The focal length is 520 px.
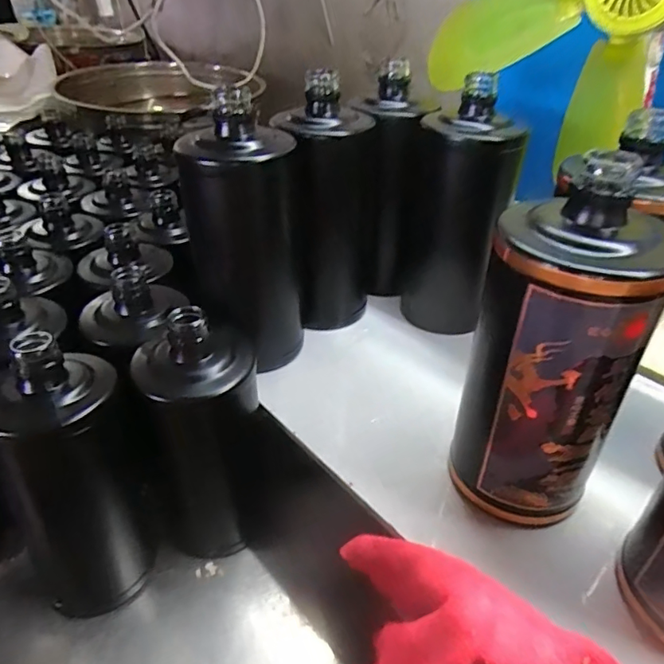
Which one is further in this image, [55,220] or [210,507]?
[210,507]

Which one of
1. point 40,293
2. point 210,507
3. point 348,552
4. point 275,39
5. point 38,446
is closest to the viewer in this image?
point 38,446

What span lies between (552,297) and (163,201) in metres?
0.390

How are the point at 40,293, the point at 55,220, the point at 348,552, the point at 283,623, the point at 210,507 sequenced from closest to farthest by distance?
the point at 348,552 → the point at 283,623 → the point at 40,293 → the point at 55,220 → the point at 210,507

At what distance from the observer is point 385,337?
1.475 feet

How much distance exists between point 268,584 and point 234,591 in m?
0.025

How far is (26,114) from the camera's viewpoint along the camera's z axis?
32.09 inches

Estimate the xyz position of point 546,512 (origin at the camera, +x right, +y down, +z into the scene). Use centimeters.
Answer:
(12.1, 10.2, 29.2)

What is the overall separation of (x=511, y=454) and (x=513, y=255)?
13.7cm

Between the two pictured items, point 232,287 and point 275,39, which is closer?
point 232,287

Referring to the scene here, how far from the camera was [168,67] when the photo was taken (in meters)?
0.938

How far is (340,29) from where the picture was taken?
77.2 cm

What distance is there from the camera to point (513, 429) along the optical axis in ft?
0.988

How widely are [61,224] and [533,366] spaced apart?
432mm

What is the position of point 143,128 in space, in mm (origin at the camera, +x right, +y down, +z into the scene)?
(-261, -282, 716)

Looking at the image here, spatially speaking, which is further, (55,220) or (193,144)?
(55,220)

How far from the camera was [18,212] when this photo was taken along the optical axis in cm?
51.8

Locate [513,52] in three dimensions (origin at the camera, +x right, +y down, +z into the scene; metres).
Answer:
(0.154, -0.237, 0.440)

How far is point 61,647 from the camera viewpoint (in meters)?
0.342

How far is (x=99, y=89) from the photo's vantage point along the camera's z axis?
89.7 cm

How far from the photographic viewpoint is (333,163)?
373mm

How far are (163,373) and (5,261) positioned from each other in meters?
0.191

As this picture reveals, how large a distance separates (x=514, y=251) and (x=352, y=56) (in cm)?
67.4
